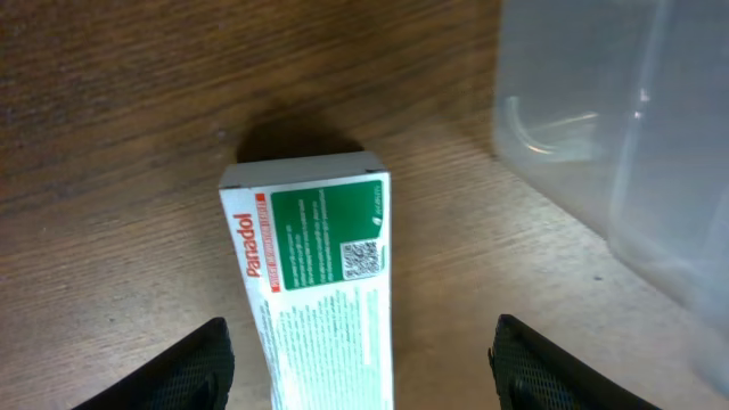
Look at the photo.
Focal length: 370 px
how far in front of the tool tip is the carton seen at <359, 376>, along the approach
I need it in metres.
0.027 metres.
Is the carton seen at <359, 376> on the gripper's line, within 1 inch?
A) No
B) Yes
A
